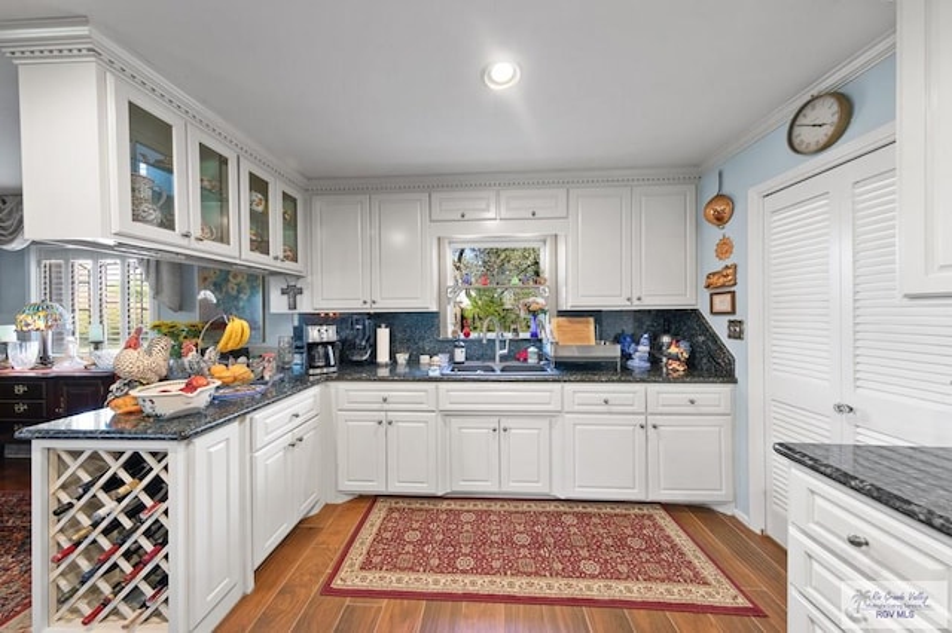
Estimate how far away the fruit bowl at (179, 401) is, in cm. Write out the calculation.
Edge pixels: (133, 396), (218, 383)
Physical span ≈ 35.9 cm
Apparent span = √((218 - 133)² + (396 - 383)²) = 86 px
Focal length ≈ 370 px
Distance = focal length × physical span / apparent span = 370 × 35.9 / 86 = 154.5 cm
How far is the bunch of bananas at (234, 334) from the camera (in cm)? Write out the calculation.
Edge pixels: (236, 316), (221, 353)
Physical span ≈ 23.7 cm
Apparent span = √((236 - 221)² + (353 - 316)²) = 40 px
Distance = focal length × physical span / apparent span = 370 × 23.7 / 40 = 219.2 cm
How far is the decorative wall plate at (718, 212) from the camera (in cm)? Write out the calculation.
Edge pixels: (719, 192), (719, 228)
Physical span ≈ 23.4 cm
Apparent span = 228 - 192 = 36 px
Distance = focal length × physical span / apparent span = 370 × 23.4 / 36 = 240.5 cm
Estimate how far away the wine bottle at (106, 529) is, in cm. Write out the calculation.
Edge pixels: (52, 557), (143, 504)
Physical span ≈ 41.0 cm
Apparent span = √((143 - 52)² + (557 - 504)²) = 105 px
Distance = focal length × physical span / apparent span = 370 × 41.0 / 105 = 144.5 cm
